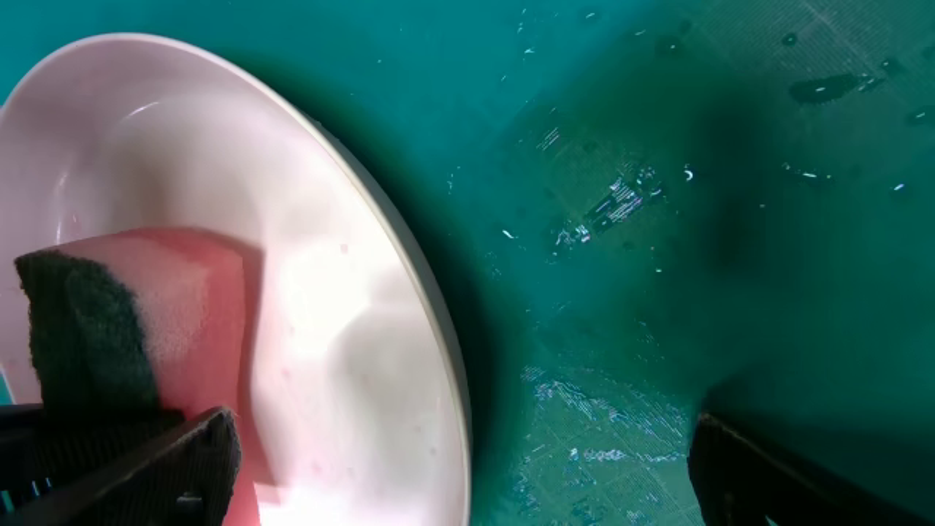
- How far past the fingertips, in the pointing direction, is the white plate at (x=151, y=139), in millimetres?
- About 72 millimetres along the axis.
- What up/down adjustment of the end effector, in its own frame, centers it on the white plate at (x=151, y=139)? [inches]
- It's 1.8 inches up in the gripper's frame.
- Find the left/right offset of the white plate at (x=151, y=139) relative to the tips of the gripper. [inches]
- Just about 3.7 inches to the left.
